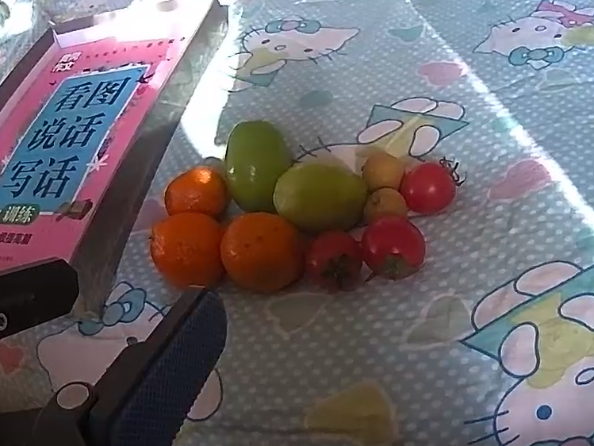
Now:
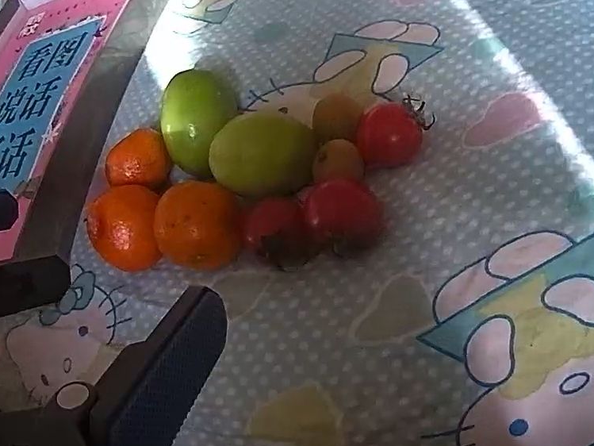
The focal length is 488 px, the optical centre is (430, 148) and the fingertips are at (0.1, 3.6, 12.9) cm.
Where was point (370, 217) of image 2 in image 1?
[419, 249]
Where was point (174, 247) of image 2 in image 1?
[241, 268]
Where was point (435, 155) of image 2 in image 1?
[466, 206]
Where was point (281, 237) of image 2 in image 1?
[345, 261]
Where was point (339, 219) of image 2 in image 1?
[394, 248]
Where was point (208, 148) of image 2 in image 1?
[272, 187]
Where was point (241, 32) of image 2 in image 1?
[287, 96]
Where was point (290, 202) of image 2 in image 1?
[347, 236]
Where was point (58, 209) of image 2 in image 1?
[110, 230]
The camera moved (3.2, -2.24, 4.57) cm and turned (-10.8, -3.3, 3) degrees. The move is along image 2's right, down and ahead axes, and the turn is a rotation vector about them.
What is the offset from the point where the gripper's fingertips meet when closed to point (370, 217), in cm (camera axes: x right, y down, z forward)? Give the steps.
Match in image 1: (419, 249)
Lens distortion: small
Without the rotation = (419, 249) rotated by (10.8, 3.3, -3) degrees = (450, 155)
Disparity in x = 450 − 370 = 80 px
Pixels from centre = 450 − 430 = 20 px
Depth = (focal length × move right − pixels from centre × move ahead) ÷ disparity = (488 × 3.2 − 20 × 4.57) ÷ 80 = (1561.6 − 91.4) ÷ 80 = 1470.2 ÷ 80 = 18.4 cm
Right of the camera = (x − centre x) × depth ÷ focal length = (370 − 430) × 18.4 ÷ 488 = -2.3 cm
Down from the camera = (y − centre y) × depth ÷ focal length = (217 − 148) × 18.4 ÷ 488 = 2.6 cm
Offset = (right, down, depth) − fingertips = (-2.3, 2.6, 18.4) − (0.1, 3.6, 12.9) = (-2.4, -1.0, 5.5) cm
Between the fingers? no
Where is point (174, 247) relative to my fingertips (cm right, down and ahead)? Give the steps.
Match in image 1: (241, 268)
Lens distortion: too large to triangulate
Estimated depth ≈ 18.1 cm
Right of the camera ≈ -10.7 cm
Down from the camera ≈ 4.1 cm
Offset = (right, down, depth) − fingertips = (-10.7, 4.1, 18.1) − (0.1, 3.6, 12.9) = (-10.8, 0.5, 5.2) cm
Between the fingers? no
